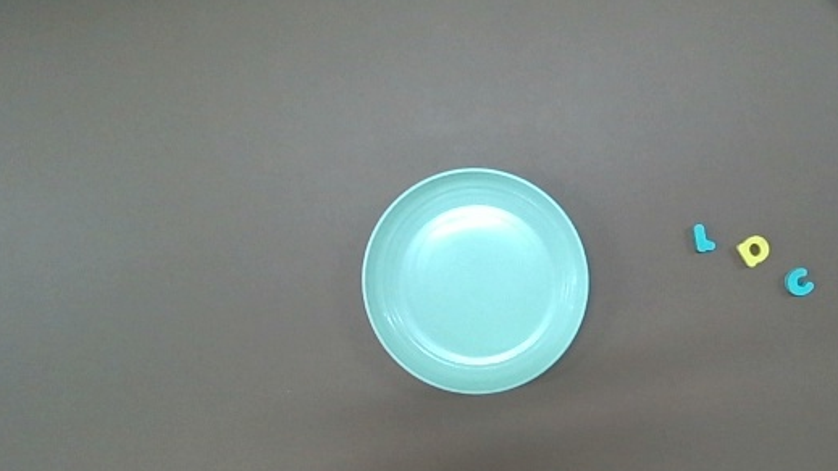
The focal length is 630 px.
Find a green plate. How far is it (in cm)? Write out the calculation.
Position in the image: (477, 279)
Edges: (364, 280), (588, 280)
Size in pixels = 588 - 364 = 224 px
Actual size ~ 19.6 cm
Depth = focal length * actual size / size in pixels = 630 * 19.6 / 224 = 55.1 cm
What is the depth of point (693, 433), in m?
0.589
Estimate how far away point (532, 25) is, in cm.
54.3
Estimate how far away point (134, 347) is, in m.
0.577
